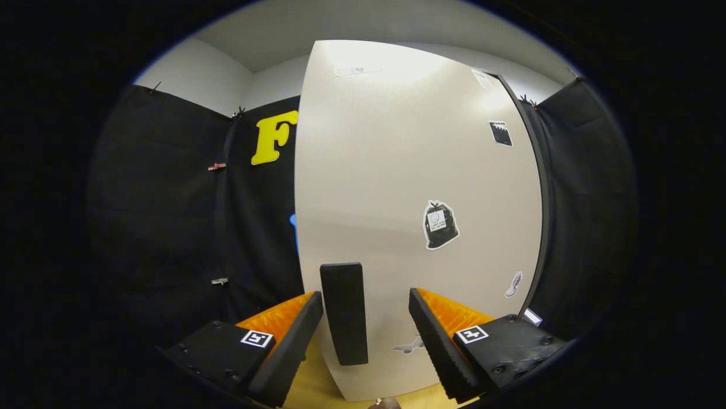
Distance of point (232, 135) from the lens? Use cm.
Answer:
It's 80.4 centimetres away.
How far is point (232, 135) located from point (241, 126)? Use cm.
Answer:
Estimated: 9.5 centimetres.
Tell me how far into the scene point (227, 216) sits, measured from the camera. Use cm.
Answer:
I'd say 73.9 centimetres.
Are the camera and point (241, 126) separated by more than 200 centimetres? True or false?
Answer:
False
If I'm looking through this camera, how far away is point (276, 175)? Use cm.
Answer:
78.5 centimetres from the camera.
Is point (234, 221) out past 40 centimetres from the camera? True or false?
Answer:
True
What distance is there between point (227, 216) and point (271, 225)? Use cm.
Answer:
It's about 25.2 centimetres.
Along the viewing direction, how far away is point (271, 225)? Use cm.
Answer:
Roughly 74.8 centimetres.
